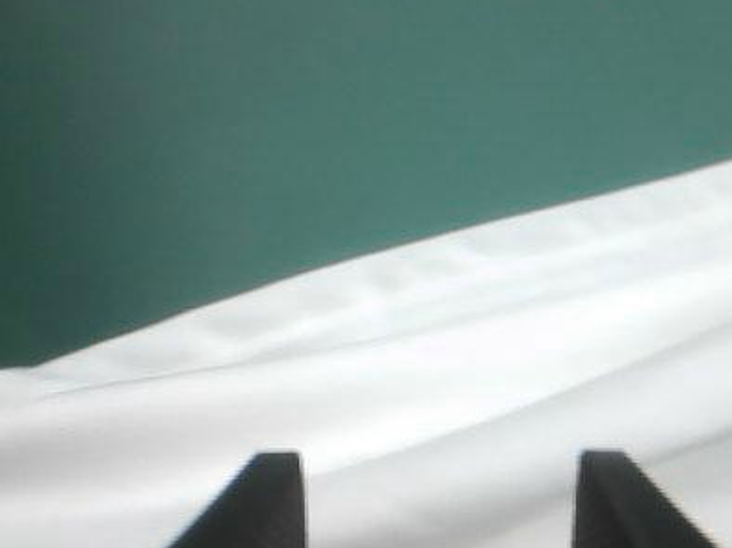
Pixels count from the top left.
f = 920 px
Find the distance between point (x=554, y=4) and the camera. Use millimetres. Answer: 314 mm
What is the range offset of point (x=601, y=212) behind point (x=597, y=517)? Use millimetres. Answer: 197 mm
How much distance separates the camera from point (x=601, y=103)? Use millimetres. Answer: 309 mm
